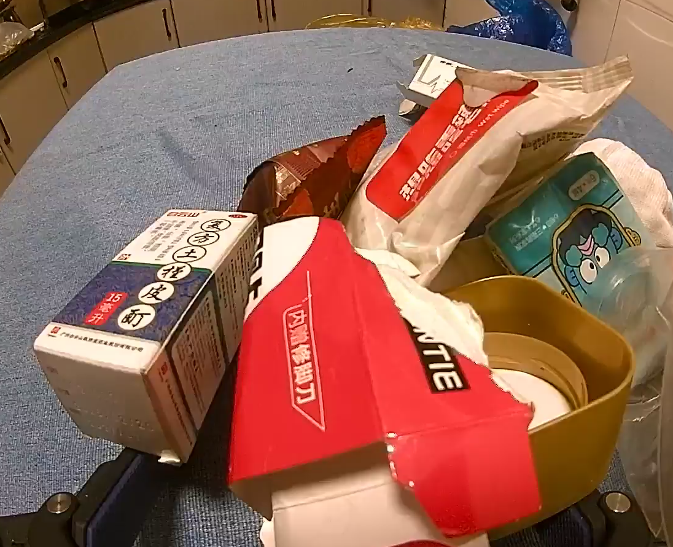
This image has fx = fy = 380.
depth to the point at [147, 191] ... 7.4 inches
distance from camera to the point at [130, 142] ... 9.1 inches
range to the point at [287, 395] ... 2.3 inches
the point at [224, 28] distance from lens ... 48.2 inches
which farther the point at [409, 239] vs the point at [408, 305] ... the point at [409, 239]
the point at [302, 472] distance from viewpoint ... 2.0 inches
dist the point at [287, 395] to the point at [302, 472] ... 0.5 inches
